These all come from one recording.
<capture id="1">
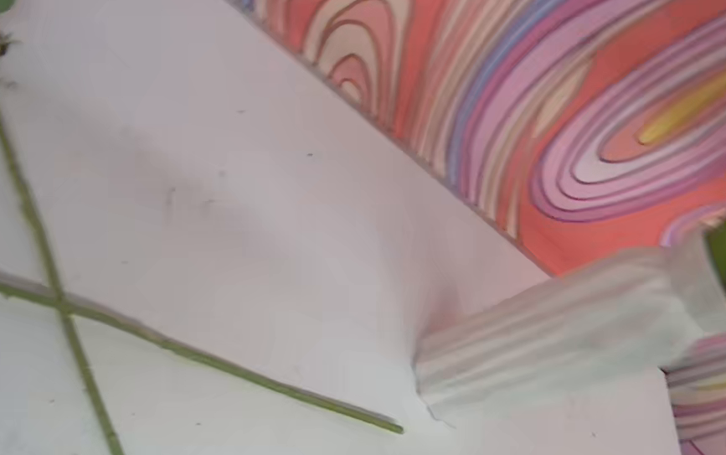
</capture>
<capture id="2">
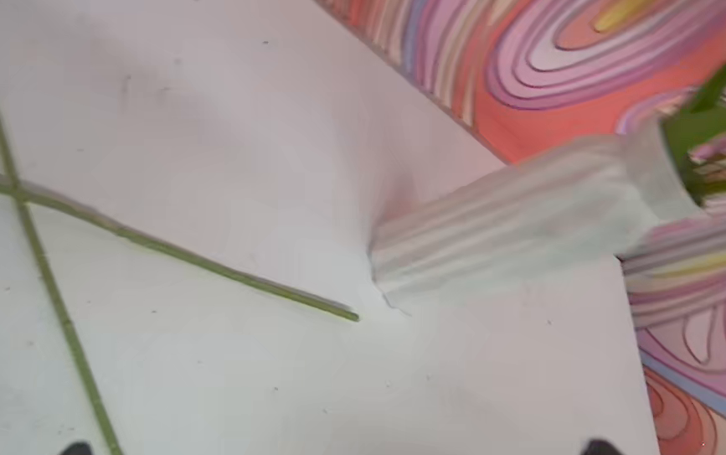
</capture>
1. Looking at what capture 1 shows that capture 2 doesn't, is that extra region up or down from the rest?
up
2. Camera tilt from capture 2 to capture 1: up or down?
up
